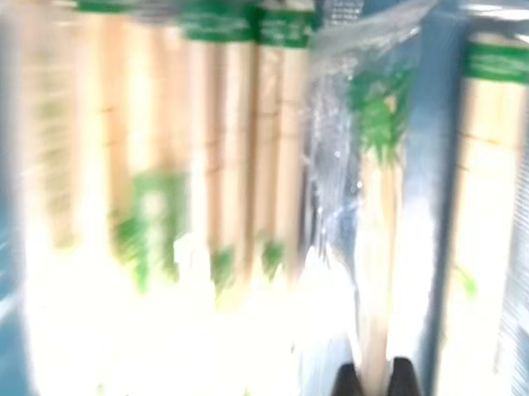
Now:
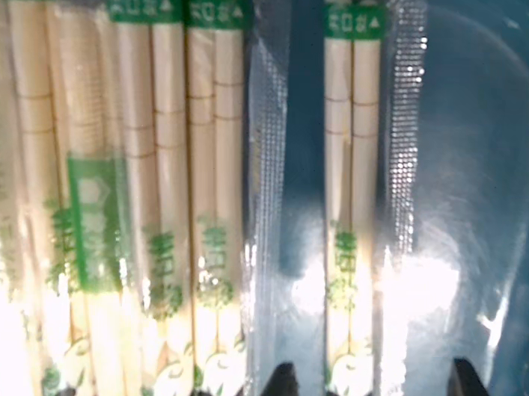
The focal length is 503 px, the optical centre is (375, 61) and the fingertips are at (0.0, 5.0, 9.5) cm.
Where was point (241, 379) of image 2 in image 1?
[292, 392]
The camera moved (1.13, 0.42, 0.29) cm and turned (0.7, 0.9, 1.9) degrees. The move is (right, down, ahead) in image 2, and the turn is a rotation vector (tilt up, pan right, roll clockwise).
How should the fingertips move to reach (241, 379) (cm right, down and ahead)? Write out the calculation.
In image 1: (292, 392)
Lens distortion: small
Corrected for the turn = (292, 392) rotated by (-0.7, -0.9, -1.9) degrees = (294, 404)
Parallax in x = 294 - 241 = 53 px
Pixels from centre = 294 - 375 = -81 px
Depth = (focal length × move right - pixels from centre × move ahead) / parallax = (503 × 1.13 - (-81) × 0.29) / 53 = (568.39 - (-23.49)) / 53 = 591.88 / 53 = 11.2 cm
Right of the camera ≈ -3.0 cm
Down from the camera ≈ 6.6 cm
From the fingertips = (right, down, depth) - fingertips = (-3.0, 6.6, 11.2) - (0.0, 5.0, 9.5) = (-3.0, 1.6, 1.7) cm
Between the fingers? no
